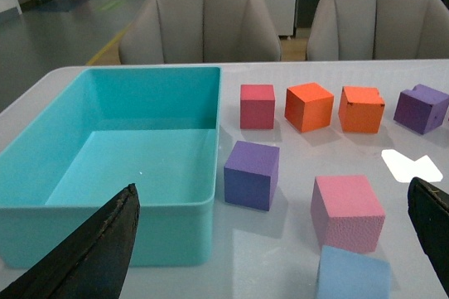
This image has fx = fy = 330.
1. To point directly at the block at pixel <347, 214>, which way does the arm need to shift in the wrist camera view, upward or downward?
down
2. Give the lateral move that would center the gripper on the block at pixel <347, 214>. I need it in millimeters. Just the number. Count right as positive.
+107
3. Ignoring left-right and up-down, how far ahead of the fingers along the gripper's pointing direction is the block at pixel <347, 214>? I need it in millimeters. Just the number.
160
